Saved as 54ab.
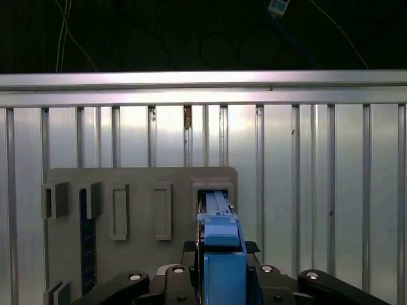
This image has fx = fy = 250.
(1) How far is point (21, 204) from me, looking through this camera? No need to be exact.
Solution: 11 inches
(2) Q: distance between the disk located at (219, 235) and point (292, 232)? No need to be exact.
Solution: 7 inches
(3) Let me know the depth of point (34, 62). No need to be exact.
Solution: 44 inches
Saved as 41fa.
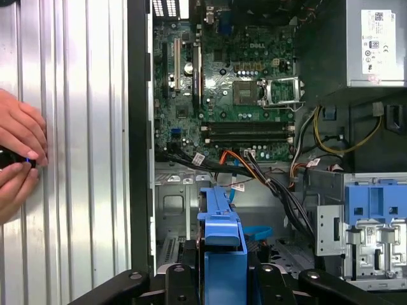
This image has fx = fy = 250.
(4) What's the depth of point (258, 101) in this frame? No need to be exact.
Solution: 17 inches
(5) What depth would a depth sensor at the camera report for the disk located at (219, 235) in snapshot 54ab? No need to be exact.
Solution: 5 inches
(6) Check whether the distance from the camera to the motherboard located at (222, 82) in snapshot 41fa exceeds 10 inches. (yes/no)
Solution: yes
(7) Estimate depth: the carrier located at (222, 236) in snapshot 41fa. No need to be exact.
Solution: 5 inches
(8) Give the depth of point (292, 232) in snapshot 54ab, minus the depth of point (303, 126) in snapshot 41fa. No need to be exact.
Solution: -6 inches
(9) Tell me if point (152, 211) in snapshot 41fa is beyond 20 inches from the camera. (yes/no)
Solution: no
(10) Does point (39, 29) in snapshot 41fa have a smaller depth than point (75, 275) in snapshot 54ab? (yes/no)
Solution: no
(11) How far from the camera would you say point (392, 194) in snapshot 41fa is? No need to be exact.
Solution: 12 inches
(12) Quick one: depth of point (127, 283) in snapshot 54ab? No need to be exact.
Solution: 4 inches
